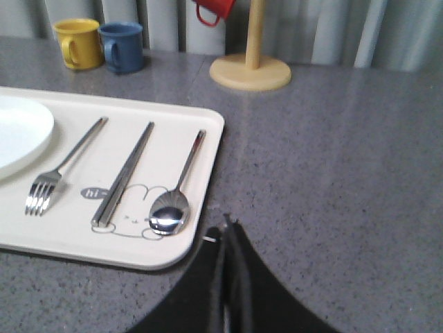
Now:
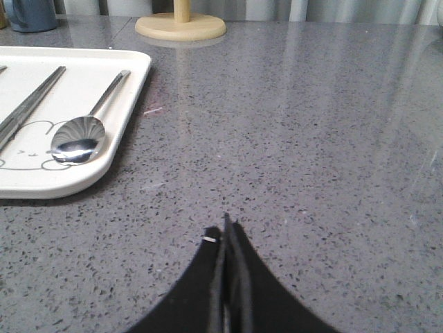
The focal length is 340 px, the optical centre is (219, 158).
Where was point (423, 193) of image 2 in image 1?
out of view
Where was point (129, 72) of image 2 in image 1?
[205, 132]
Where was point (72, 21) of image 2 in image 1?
[156, 59]
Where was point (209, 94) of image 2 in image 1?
[271, 163]
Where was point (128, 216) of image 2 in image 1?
hidden
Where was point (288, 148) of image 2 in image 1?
[336, 237]
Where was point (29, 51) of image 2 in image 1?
[125, 104]
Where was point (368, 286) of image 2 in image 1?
out of view
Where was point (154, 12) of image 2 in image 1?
[226, 50]
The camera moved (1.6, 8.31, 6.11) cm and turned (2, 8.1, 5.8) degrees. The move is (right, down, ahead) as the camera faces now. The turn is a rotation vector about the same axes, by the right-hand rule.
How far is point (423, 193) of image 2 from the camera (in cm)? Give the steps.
In image 1: out of view, so can't triangulate
Depth by eye ≈ 22.7 cm
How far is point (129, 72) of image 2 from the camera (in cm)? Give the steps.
In image 1: (205, 132)
Lens distortion: small
With the camera's turn undone = (205, 132) rotated by (-2, -8.1, -5.8) degrees = (154, 148)
Parallax in y = 148 - 72 = 76 px
Pixels from centre = 148 - 158 = -10 px
Depth = (focal length * move down - pixels from centre * move ahead) / parallax = (340 * 8.31 - (-10) * 6.11) / 76 = (2825.4 - (-61.1)) / 76 = 2886.5 / 76 = 38.0 cm
